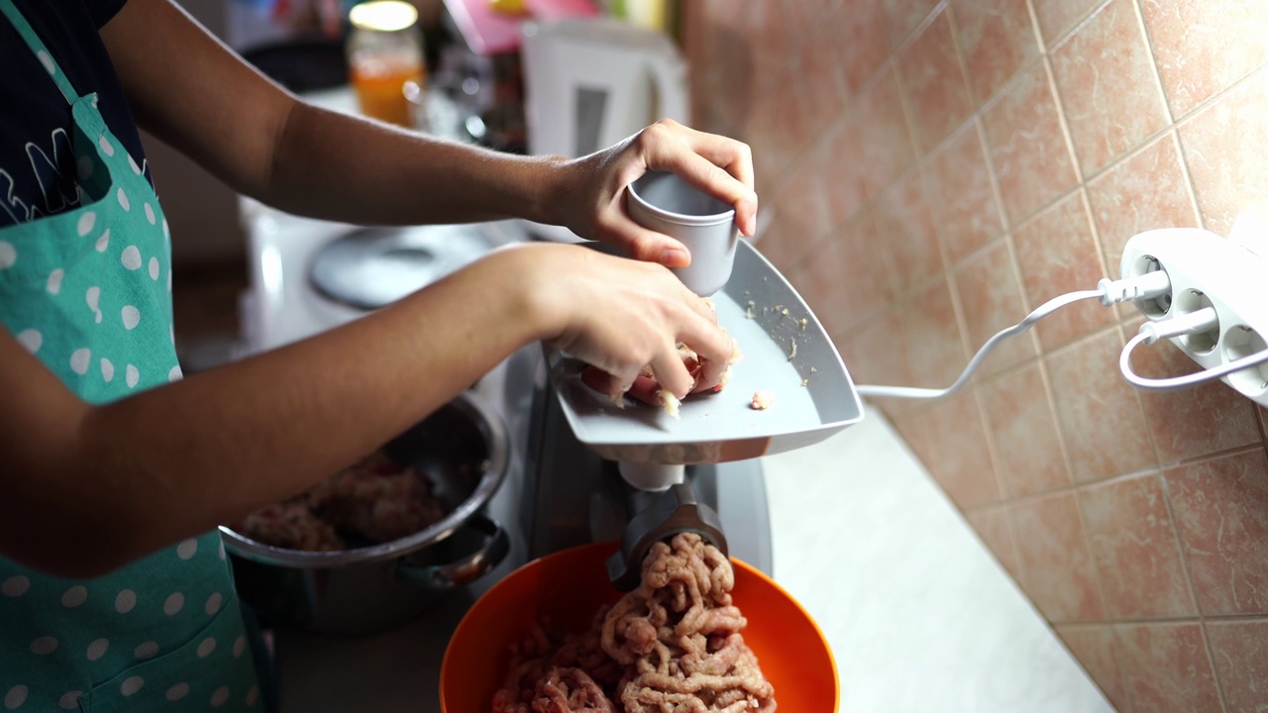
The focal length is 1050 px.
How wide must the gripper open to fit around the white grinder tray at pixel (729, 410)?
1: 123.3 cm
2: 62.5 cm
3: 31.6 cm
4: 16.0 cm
4

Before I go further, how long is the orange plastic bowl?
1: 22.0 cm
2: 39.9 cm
1

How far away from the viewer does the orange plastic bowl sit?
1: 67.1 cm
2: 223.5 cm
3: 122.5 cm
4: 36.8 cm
1

